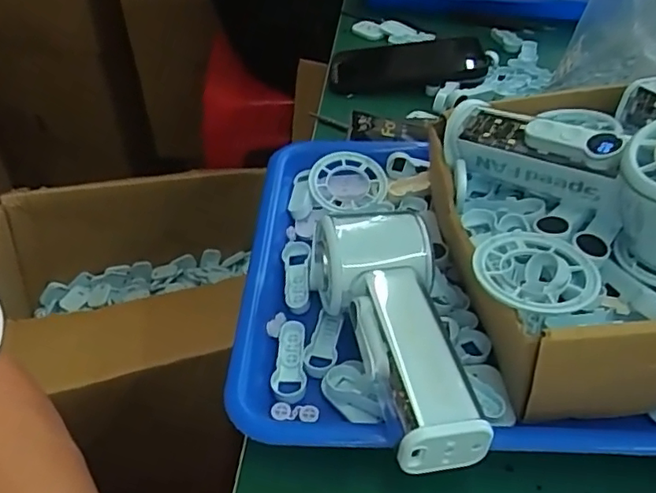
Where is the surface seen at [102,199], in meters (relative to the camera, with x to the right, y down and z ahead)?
(-0.307, -0.063, 0.793)

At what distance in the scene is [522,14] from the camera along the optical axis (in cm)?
64.4

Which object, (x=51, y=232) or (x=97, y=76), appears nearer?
(x=51, y=232)

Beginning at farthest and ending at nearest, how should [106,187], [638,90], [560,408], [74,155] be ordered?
[74,155] → [106,187] → [638,90] → [560,408]

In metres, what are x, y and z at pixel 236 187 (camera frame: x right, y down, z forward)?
(-0.133, -0.085, 0.845)

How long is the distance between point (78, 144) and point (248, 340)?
1.316m

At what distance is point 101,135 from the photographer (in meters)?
1.450

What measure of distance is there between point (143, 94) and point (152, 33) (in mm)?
164

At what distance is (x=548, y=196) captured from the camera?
0.322m

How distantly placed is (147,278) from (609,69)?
67.8 cm

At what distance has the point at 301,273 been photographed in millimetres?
382

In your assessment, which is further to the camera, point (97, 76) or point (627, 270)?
point (97, 76)

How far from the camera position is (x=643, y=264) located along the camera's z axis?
11.48 inches

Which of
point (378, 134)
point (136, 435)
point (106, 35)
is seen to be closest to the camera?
point (378, 134)

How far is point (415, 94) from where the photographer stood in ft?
1.809

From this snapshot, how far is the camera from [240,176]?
0.842 meters

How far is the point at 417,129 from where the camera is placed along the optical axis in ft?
1.523

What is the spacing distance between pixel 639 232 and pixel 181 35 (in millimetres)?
1152

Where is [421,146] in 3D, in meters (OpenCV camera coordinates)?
(0.071, -0.076, 0.446)

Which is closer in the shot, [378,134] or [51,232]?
[378,134]

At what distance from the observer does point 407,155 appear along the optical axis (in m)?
0.446

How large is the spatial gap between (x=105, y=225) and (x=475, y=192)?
612 mm

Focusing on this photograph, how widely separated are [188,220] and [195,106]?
60.2 centimetres
